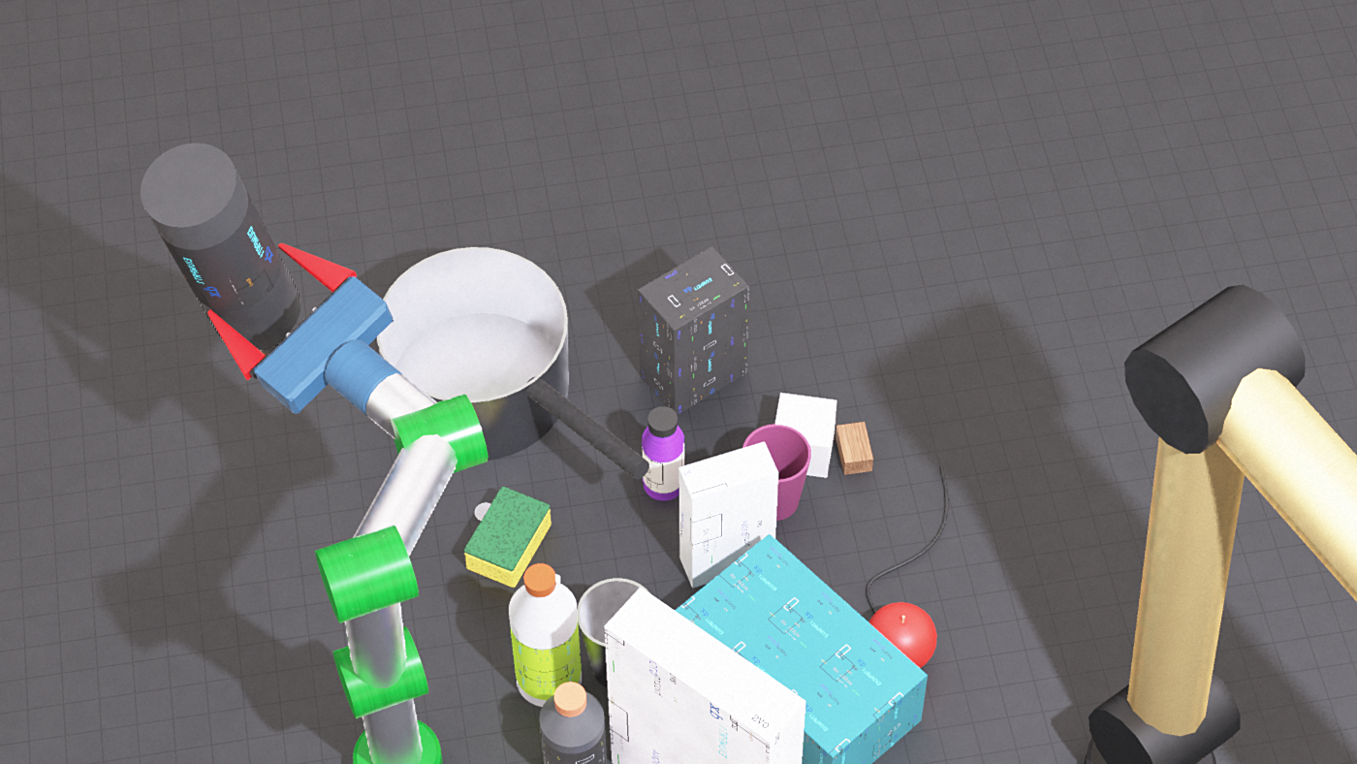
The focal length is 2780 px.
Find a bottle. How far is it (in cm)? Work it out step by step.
Position in the image: (544, 635)
Opposite edges: (512, 637), (577, 631)
Span in pixels = √((577 − 512)² + (637 − 631)²) = 65 px
Physical span ≈ 6.3 cm
Depth = focal length × physical span ÷ span in pixels = 2780 × 6.3 ÷ 65 = 269.4 cm
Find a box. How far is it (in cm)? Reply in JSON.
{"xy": [691, 695], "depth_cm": 249.5}
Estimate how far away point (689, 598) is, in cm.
273.8
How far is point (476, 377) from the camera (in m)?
3.000
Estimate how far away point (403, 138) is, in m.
3.196
